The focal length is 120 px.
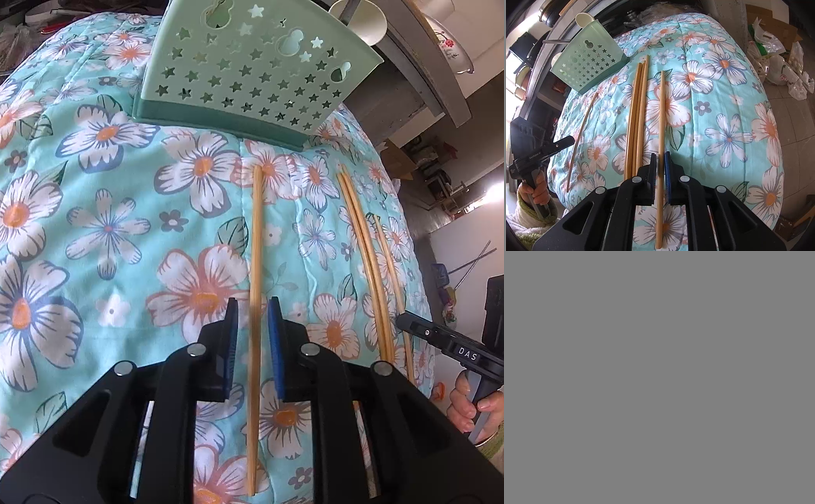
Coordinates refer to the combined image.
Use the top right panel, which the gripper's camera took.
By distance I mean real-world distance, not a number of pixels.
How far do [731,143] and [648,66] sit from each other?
183 millimetres

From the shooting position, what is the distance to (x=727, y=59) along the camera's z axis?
0.422 ft

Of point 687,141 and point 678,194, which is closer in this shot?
point 678,194

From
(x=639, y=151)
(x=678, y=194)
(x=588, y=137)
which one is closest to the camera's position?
(x=678, y=194)

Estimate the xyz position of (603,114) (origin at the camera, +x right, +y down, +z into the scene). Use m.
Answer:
(-0.102, -0.023, 0.202)

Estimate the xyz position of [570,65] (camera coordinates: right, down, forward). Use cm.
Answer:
(-22.0, -15.5, 20.1)

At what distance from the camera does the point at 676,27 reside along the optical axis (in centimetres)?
22.0

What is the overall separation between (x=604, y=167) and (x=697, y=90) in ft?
0.55

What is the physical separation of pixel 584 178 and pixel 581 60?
0.843ft

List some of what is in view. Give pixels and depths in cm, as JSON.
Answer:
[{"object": "lone chopstick", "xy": [661, 115], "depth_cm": 14.0}]

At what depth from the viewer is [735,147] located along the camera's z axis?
93 mm

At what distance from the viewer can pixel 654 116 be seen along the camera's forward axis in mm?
150

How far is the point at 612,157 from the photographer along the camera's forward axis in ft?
0.52

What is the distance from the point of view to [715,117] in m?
0.11

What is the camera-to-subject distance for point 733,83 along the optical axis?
0.12 m

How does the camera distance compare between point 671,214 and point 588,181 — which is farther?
point 588,181

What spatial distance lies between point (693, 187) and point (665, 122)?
3.35 inches

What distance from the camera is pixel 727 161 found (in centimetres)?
9.4
